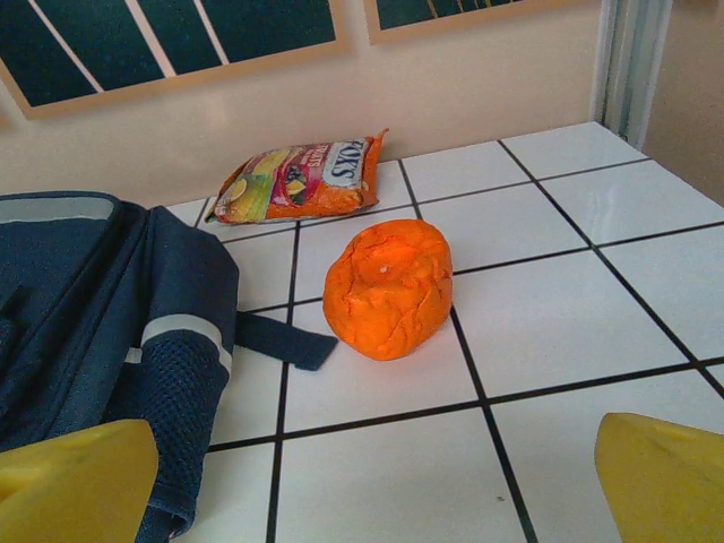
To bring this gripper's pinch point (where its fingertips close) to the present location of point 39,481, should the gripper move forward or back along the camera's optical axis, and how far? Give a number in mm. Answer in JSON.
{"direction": "back", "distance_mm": 26}

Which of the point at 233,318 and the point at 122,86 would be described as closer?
the point at 233,318

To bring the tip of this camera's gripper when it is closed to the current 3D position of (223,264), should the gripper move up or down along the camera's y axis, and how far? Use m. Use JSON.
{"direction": "up", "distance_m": 0.042}

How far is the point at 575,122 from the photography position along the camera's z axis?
1.556ft

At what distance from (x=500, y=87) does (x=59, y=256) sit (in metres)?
0.412

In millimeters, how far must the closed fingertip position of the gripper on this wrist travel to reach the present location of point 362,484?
111

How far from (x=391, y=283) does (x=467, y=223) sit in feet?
0.458

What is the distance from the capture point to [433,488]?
0.601 feet

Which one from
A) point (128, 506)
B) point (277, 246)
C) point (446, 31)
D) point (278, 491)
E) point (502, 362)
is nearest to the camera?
point (128, 506)

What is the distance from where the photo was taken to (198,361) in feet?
0.678

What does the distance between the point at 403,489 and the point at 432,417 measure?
0.037 meters

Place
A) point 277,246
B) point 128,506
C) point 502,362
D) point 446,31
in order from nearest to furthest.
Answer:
point 128,506 → point 502,362 → point 277,246 → point 446,31

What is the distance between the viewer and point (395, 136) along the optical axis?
1.545 feet

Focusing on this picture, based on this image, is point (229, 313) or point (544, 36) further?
point (544, 36)

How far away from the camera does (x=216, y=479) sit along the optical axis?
204mm

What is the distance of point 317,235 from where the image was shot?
1.178ft

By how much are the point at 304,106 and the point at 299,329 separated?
0.886 feet

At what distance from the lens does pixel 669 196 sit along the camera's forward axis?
0.315 meters

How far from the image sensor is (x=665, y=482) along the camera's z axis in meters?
0.072

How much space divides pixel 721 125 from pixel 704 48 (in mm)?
66

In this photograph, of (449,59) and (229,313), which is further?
(449,59)

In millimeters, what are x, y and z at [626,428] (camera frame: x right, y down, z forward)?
(49, 28, 82)

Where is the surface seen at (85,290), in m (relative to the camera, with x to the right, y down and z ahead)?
(-0.147, 0.007, 0.235)

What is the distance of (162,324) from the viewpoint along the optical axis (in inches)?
8.41

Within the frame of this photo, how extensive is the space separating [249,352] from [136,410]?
82 millimetres

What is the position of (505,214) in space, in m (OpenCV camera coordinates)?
(0.108, -0.047, 0.335)

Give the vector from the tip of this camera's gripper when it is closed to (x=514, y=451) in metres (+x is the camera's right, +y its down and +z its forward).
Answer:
(0.063, 0.040, 0.096)
